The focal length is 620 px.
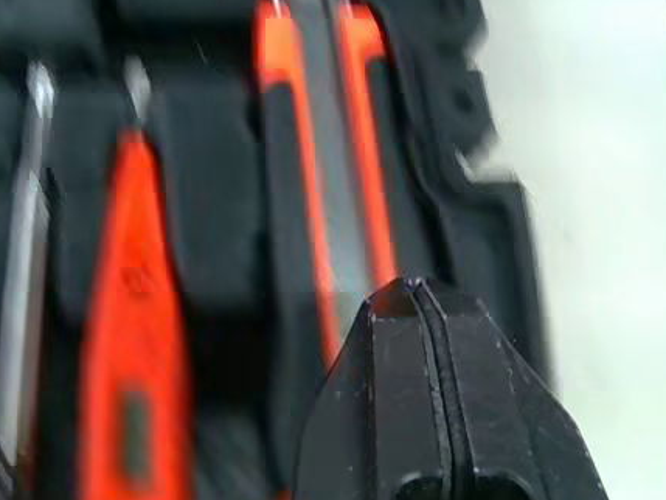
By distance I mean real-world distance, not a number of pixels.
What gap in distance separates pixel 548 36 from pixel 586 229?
0.061 m

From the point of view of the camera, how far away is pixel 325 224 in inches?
4.83

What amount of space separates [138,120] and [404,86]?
0.188 feet

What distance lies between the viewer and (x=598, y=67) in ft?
0.572

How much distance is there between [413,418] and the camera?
0.207 feet

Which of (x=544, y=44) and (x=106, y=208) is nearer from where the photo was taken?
(x=106, y=208)

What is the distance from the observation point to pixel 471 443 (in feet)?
0.198

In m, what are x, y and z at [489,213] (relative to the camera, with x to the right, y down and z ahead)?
(0.033, -0.008, 0.126)

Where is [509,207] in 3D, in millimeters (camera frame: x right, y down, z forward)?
(36, -9, 124)

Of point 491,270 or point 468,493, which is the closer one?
point 468,493

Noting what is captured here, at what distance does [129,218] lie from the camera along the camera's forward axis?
121 millimetres

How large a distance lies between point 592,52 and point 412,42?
69 mm

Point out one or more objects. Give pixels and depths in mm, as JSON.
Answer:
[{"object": "slim orange screwdriver", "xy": [124, 362], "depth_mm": 111}, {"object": "utility knife", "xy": [320, 191], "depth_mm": 125}]

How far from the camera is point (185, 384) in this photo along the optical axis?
11.4 cm

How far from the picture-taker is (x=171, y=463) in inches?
4.18

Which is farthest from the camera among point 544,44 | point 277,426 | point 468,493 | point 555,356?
point 544,44

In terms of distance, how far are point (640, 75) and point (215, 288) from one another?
13.8 cm

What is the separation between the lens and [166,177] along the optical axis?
0.408ft
